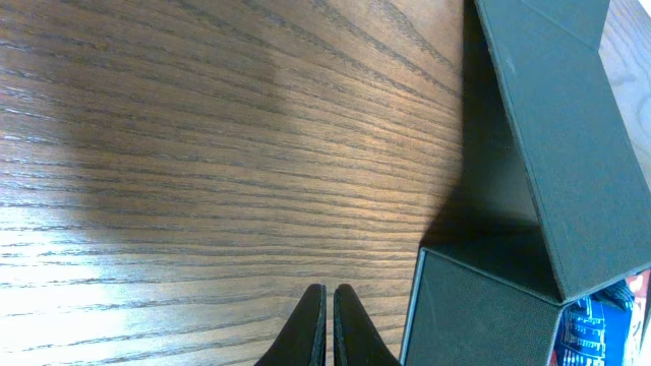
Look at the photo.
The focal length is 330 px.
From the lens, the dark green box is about 171 mm away.
